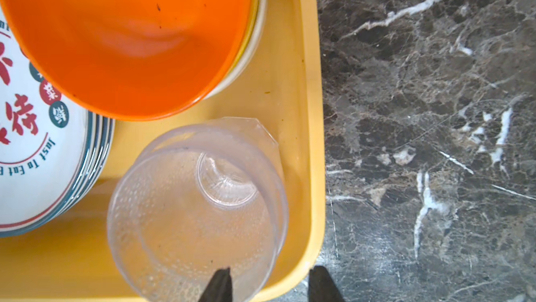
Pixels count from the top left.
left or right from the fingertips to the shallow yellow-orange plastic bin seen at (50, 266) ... left
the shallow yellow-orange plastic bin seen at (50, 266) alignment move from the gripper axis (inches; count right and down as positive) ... -6.5, 3.7
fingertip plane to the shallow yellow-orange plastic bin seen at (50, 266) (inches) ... 3.1
